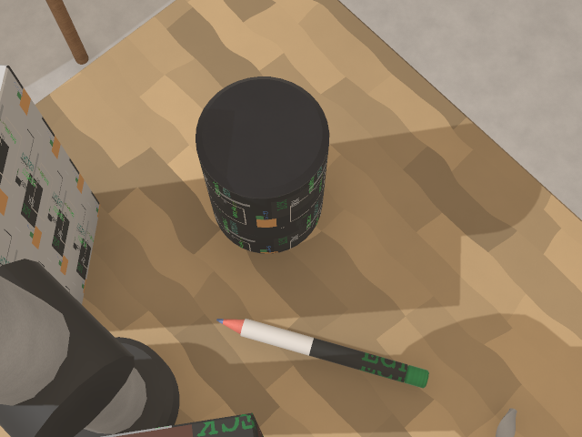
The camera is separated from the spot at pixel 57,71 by 163.2 centimetres.
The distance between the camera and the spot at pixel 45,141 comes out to 40.8 centimetres.
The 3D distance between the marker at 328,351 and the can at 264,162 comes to 13.5 centimetres.
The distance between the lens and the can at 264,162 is 41.6 centimetres.
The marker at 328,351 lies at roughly 48.0 centimetres from the camera.
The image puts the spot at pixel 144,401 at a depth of 44.2 centimetres.
